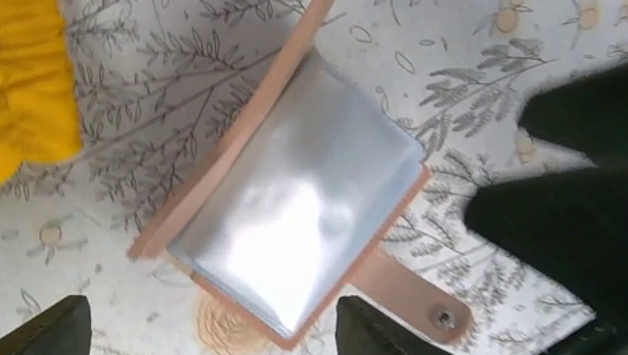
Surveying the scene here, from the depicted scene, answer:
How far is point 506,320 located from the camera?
318 mm

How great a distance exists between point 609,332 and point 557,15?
180 millimetres

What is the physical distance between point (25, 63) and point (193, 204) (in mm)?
77

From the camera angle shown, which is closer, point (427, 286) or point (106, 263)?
point (106, 263)

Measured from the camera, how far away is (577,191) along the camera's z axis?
0.13 metres

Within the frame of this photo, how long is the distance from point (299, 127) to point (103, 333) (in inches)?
4.52

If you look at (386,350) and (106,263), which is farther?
(106,263)

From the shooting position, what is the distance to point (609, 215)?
12.9cm

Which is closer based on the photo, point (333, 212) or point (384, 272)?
point (333, 212)

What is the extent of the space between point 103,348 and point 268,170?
10.0 cm

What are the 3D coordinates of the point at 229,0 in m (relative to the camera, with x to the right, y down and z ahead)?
(-0.033, -0.068, 0.229)

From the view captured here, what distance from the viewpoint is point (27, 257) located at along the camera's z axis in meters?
0.21

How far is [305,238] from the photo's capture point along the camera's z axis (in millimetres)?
235

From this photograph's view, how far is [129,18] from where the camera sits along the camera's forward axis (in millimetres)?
213

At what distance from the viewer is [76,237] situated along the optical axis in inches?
8.48

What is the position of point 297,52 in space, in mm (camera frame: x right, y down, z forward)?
(-8, -48, 232)

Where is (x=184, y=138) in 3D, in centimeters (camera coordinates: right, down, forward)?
(-5.2, -1.6, 22.9)

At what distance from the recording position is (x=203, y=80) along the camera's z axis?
0.23 meters

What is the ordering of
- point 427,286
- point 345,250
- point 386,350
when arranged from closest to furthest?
1. point 386,350
2. point 345,250
3. point 427,286

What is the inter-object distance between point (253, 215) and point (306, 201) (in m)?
0.02

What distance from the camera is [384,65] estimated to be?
263mm

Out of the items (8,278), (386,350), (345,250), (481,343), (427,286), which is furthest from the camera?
(481,343)

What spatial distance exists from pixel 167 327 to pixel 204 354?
0.072 feet
